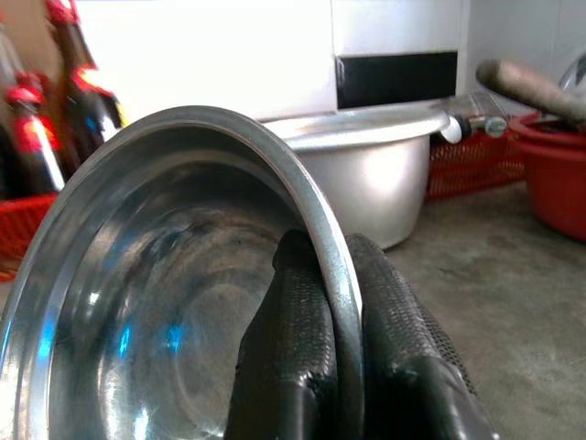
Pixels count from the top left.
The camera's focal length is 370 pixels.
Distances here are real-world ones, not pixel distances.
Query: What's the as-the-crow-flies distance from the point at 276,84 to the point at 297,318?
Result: 635 millimeters
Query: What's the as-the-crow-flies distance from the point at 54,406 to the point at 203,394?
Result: 54 millimeters
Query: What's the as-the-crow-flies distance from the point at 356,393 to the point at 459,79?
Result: 827 millimeters
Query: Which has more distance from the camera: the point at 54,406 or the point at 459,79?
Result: The point at 459,79
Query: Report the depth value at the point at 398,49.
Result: 698 millimeters
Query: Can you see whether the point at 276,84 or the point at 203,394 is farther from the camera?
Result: The point at 276,84
